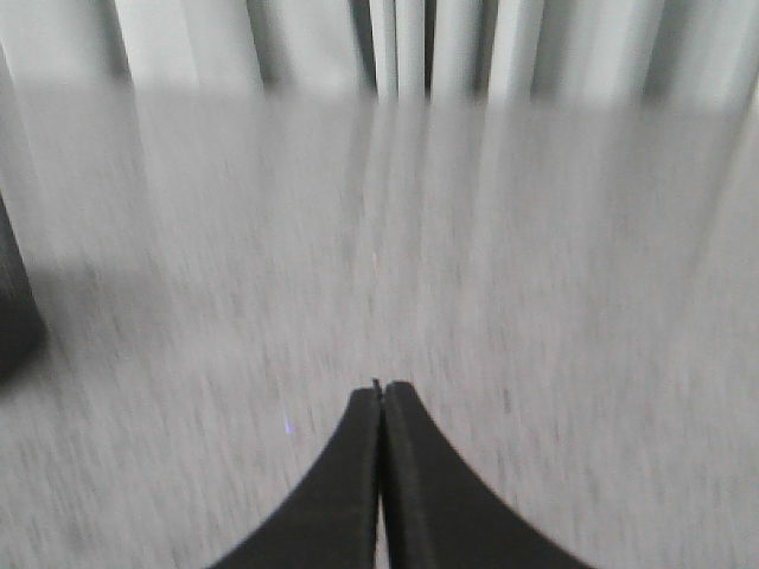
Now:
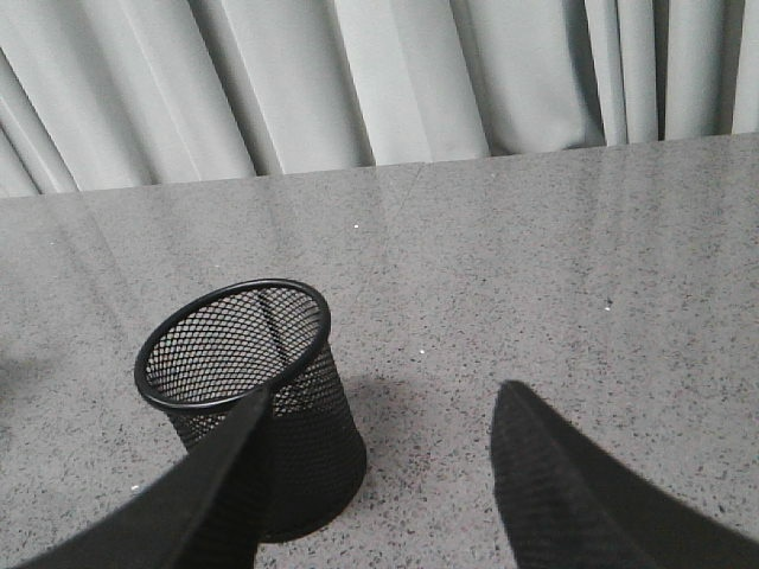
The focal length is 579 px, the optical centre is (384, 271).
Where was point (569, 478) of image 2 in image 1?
on the gripper
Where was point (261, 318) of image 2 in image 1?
out of view
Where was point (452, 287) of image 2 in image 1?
[200, 194]
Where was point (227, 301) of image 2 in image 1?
out of view
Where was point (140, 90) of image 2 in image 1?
out of view
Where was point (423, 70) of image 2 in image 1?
out of view
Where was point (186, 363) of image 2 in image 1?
out of view
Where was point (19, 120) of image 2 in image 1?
out of view
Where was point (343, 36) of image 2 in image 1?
out of view
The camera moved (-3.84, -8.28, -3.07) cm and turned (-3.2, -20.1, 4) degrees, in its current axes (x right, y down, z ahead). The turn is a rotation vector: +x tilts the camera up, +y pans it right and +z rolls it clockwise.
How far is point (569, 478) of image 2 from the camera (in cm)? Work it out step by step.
Same point in image 1: it moves with the camera, so can't triangulate
Depth ~ 7.8 cm
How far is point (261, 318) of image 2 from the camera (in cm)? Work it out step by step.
Same point in image 1: out of view, so can't triangulate
Depth ~ 31.2 cm
